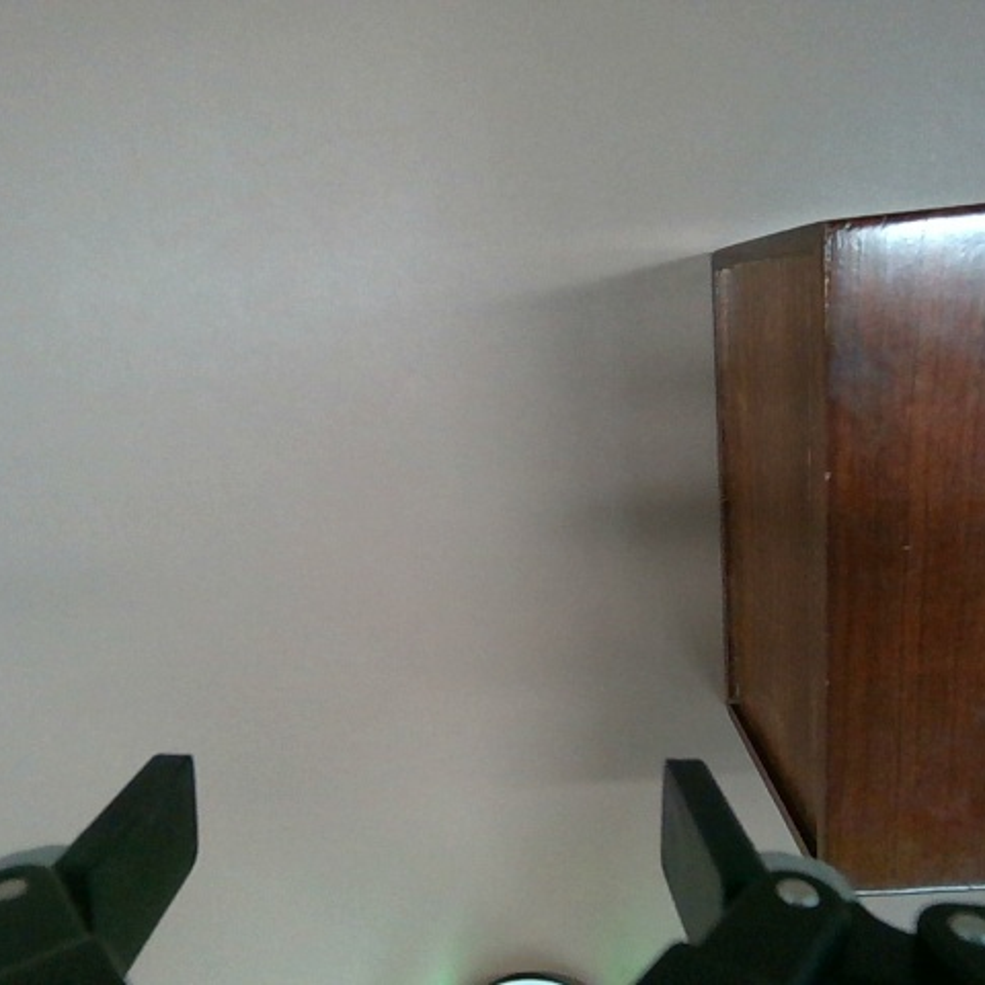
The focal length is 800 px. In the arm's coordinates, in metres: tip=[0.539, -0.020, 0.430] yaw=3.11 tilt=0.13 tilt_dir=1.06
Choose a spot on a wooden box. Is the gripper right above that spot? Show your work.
Wooden box: at (926, 364)
Where the gripper would land: (498, 468)
Gap right in the image: about 0.200 m
Gap up in the image: about 0.080 m
Image right, in the arm's axes = (cos(yaw), sin(yaw)) = (cos(3.11), sin(3.11)) = (-1.000, 0.032)
Image up, in the arm's axes = (-sin(yaw), cos(yaw)) = (-0.032, -1.000)
Move = gap right * image right + gap up * image up = 0.200 * (-1.000, 0.032) + 0.080 * (-0.032, -1.000) = (-0.203, -0.074) m
New position = tip + move = (0.539, -0.020) + (-0.203, -0.074) = (0.336, -0.094) m
Length of the move = sqrt((-0.203)^2 + (-0.074)^2) = 0.216 m
Lined up (within 0.02 m)? 0.216 >= 0.02, so no
